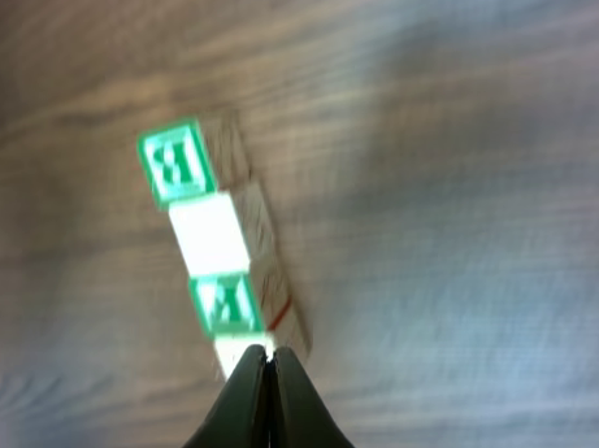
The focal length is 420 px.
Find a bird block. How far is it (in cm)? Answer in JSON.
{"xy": [191, 153], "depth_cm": 15.6}
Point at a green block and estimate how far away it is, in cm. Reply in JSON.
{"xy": [224, 296], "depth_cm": 17.2}
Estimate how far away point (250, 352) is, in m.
0.09
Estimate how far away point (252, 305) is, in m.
0.17
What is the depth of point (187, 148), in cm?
15.6
